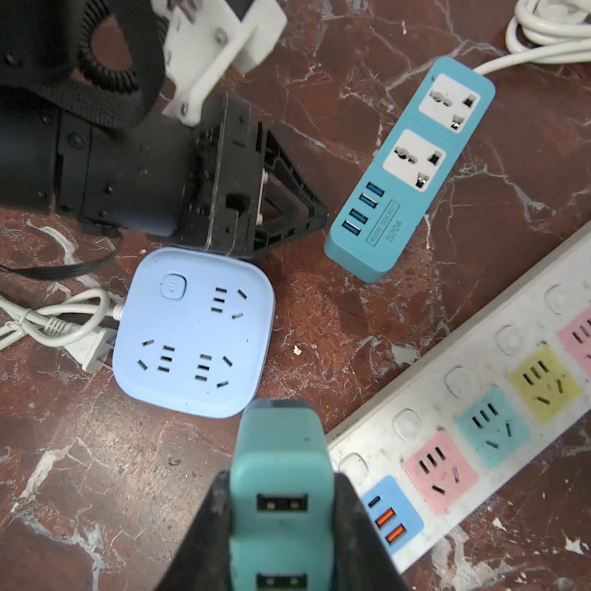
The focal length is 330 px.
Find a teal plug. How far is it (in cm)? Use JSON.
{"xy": [281, 471], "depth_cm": 7.7}
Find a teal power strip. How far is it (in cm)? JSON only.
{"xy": [383, 212], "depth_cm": 22.8}
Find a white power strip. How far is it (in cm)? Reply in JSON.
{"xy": [475, 409], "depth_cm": 20.8}
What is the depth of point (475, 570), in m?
0.22
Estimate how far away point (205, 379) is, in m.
0.21
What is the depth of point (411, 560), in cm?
19.5
